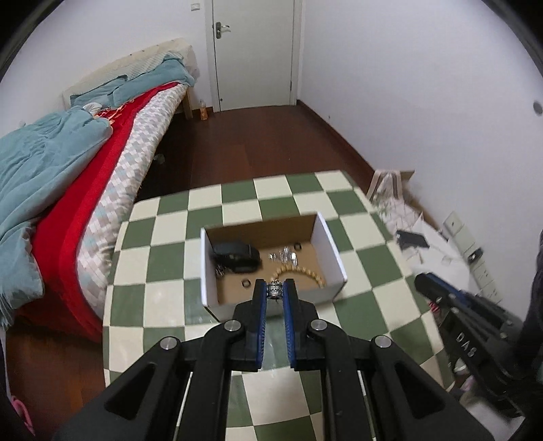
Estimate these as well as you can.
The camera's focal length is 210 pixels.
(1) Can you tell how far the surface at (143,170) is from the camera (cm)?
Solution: Around 56.9 centimetres
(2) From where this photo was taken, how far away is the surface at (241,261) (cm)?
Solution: Around 30.0 centimetres
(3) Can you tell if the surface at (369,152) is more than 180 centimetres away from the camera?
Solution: No
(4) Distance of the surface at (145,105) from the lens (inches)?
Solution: Around 35.4 inches
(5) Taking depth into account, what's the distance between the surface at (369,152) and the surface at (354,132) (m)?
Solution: Around 0.208 metres
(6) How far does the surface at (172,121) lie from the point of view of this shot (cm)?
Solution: Around 181.8 centimetres
